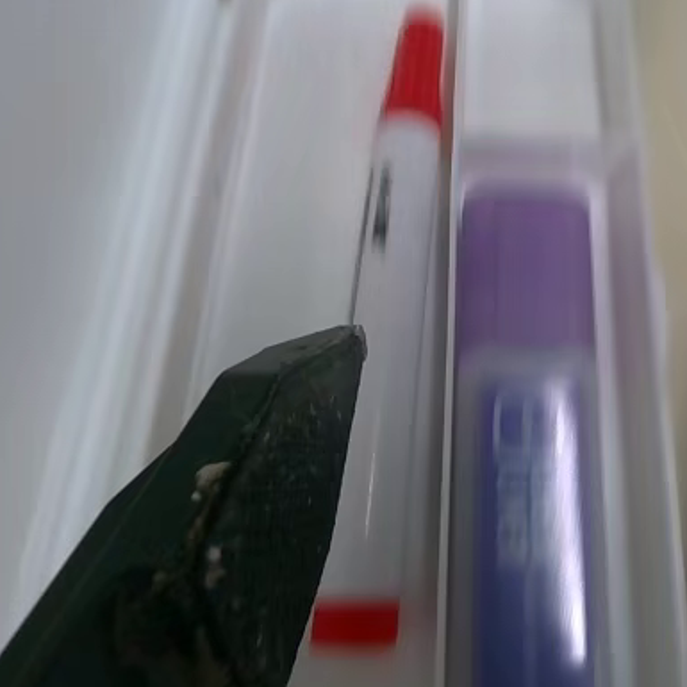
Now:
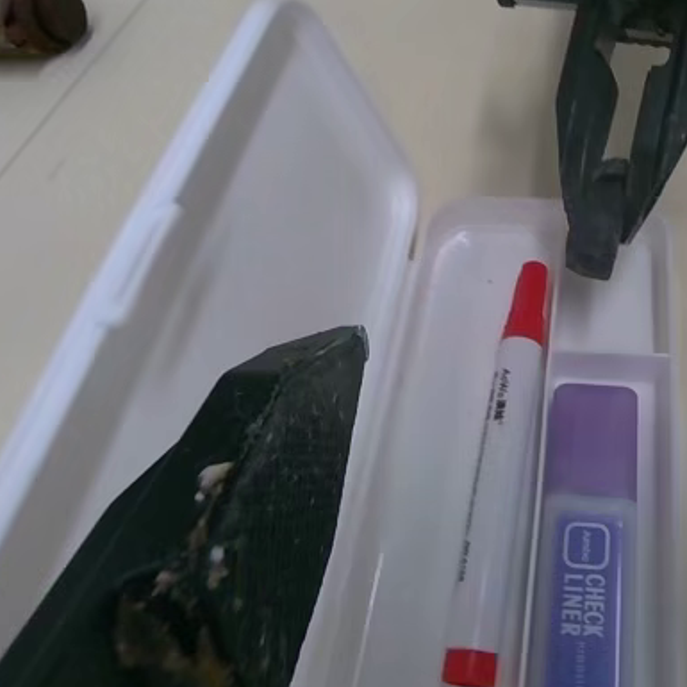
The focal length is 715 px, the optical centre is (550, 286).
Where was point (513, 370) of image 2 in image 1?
[397, 169]
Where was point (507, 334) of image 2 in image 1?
[387, 115]
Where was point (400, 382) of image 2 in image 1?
[221, 193]
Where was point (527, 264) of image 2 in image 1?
[412, 6]
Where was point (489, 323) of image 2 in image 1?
[357, 98]
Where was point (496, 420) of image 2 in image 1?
[376, 245]
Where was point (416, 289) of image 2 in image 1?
[238, 50]
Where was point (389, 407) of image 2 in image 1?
[206, 231]
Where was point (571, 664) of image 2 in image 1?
[516, 604]
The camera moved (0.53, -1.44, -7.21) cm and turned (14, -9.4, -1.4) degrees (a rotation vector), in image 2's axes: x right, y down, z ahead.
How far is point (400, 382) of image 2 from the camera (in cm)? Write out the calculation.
Same point in image 1: (221, 193)
Lens distortion: small
With the camera's turn undone = (221, 193) rotated by (-14, 9.4, 1.4) degrees = (355, 363)
Shift in x = 355 - 400 = -45 px
Pixels from centre = 355 - 550 = -195 px
Depth = (focal length * move right - pixels from centre * move ahead) / shift = (715 * 0.53 - (-195) * (-7.21)) / (-45) = (378.95 - 1405.95) / (-45) = -1027 / (-45) = 22.8 cm
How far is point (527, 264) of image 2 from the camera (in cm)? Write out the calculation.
Same point in image 1: (412, 6)
Lens distortion: small
With the camera's turn undone = (412, 6) rotated by (-14, 9.4, 1.4) degrees = (540, 195)
Shift in y = 195 - 264 = -69 px
Pixels from centre = 195 - 286 = -91 px
Depth = (focal length * move down - pixels from centre * move ahead) / shift = (715 * (-1.44) - (-91) * (-7.21)) / (-69) = (-1029.6 - 656.11) / (-69) = -1685.71 / (-69) = 24.4 cm
